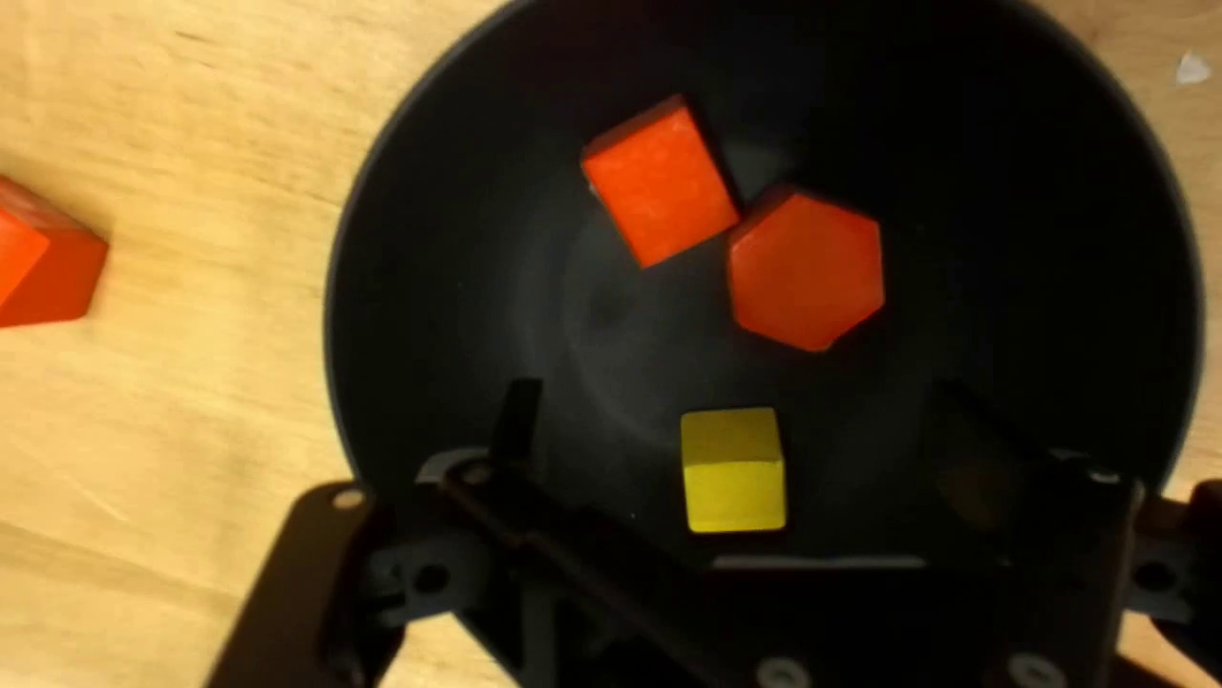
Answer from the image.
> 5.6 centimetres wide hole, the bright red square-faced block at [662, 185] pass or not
Yes.
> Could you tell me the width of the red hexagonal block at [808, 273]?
Approx. 4.0 centimetres.
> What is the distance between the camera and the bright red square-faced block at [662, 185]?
Approx. 16.5 centimetres.
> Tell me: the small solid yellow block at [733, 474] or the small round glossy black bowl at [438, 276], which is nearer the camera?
The small round glossy black bowl.
